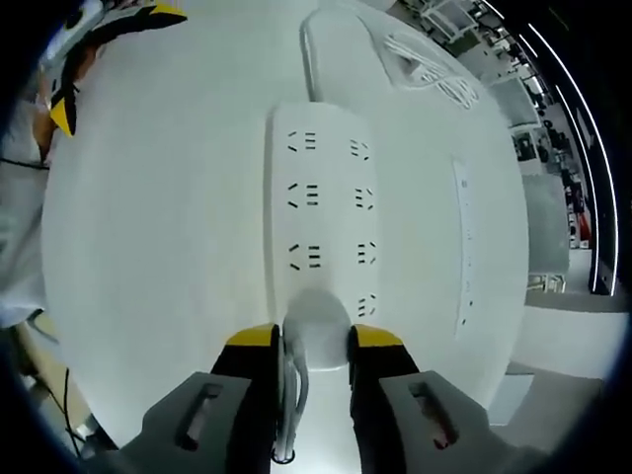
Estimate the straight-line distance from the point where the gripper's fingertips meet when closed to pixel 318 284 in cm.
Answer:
3.1

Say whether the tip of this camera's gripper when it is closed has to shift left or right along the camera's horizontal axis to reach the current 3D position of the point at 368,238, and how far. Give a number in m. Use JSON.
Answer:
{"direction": "right", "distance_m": 0.033}

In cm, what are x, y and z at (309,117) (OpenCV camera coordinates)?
(-0.4, -9.9, 15.3)

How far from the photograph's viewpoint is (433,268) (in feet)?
0.76

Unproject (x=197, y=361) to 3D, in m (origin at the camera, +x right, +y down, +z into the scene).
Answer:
(-0.104, 0.111, 0.140)

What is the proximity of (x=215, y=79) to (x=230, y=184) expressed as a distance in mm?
122

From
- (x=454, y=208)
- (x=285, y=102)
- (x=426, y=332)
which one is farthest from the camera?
(x=454, y=208)

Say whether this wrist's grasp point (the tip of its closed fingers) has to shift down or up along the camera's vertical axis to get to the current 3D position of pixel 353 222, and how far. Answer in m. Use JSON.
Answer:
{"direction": "up", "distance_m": 0.066}

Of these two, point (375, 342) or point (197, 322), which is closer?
point (375, 342)

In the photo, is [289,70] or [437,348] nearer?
[289,70]

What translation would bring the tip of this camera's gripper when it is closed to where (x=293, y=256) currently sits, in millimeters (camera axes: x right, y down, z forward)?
(-26, -42, 21)

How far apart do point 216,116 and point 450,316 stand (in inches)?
15.14

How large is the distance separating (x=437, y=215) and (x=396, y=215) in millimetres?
78

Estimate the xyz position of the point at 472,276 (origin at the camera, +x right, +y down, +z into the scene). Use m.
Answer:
(0.264, 0.065, 0.272)

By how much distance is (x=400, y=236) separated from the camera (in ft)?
0.70

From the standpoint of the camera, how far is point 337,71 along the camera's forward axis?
197mm

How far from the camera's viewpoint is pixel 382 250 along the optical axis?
0.20m

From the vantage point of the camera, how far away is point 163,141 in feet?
0.45

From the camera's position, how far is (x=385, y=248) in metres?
0.20

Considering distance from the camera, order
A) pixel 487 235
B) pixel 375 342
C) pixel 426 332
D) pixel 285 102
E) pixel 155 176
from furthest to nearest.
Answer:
pixel 487 235 → pixel 426 332 → pixel 285 102 → pixel 155 176 → pixel 375 342

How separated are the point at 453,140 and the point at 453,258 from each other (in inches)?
7.85

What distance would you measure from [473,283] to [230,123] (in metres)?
0.41

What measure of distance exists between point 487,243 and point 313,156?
0.37 meters

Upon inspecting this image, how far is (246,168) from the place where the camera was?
0.16 m

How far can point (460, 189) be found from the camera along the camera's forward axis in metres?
0.27

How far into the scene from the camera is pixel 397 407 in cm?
4.4
